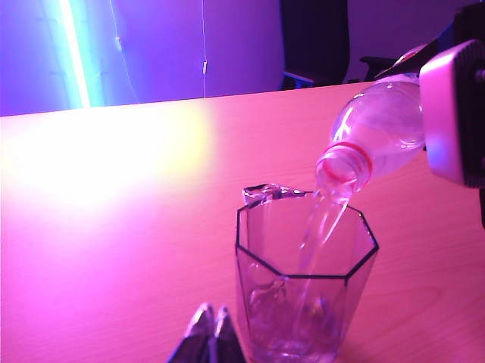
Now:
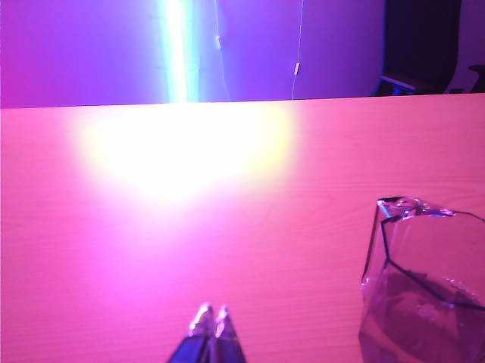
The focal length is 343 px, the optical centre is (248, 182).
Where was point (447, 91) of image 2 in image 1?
[344, 82]
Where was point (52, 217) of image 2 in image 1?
out of view
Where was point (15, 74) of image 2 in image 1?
out of view
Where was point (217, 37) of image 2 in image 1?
[117, 38]
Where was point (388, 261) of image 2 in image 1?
[237, 246]
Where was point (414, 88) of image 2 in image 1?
[313, 81]
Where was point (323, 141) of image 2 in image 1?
[220, 137]
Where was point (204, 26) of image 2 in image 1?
[101, 27]
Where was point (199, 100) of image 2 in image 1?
[105, 104]
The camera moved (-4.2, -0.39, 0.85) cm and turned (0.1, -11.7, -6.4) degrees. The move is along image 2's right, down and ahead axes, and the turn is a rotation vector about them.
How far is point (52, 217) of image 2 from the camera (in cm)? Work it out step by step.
Match in image 1: out of view, so can't triangulate
Depth by eye ≈ 36.9 cm
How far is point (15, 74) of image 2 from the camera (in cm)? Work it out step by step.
Match in image 1: out of view, so can't triangulate
Depth by eye ≈ 168.0 cm
